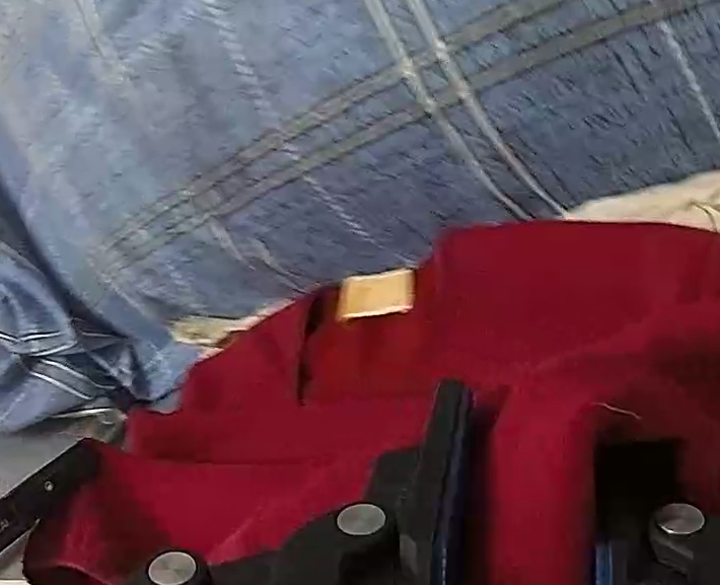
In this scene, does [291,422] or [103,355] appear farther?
[103,355]

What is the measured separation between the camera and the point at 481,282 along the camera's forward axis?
0.720 feet

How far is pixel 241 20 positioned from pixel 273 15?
17 millimetres

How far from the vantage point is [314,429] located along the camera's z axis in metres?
0.27

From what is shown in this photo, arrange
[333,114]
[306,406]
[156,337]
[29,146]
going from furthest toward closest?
[156,337]
[29,146]
[306,406]
[333,114]

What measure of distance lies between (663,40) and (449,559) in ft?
0.50

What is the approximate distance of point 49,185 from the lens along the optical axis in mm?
389

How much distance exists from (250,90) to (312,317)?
0.11 metres

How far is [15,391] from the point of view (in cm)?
48.5

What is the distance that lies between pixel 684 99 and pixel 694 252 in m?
0.05

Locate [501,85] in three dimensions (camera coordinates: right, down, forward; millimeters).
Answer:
(45, -67, 191)

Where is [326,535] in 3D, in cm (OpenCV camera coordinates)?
(-0.6, 3.3, 8.1)

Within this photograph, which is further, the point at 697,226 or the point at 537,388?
the point at 697,226

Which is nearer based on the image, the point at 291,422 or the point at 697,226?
the point at 697,226

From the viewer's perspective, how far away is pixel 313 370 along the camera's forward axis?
28.5cm

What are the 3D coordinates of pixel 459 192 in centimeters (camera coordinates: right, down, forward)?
(3.8, -3.8, 23.3)

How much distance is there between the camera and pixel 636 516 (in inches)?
3.13

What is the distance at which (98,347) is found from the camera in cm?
48.4

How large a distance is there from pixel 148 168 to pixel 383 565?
279mm

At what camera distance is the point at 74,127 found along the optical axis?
13.20 inches

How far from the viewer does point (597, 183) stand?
20.6 centimetres

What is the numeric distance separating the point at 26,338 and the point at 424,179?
1.334 ft

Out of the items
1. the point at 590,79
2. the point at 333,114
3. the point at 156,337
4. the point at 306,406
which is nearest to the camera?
the point at 590,79
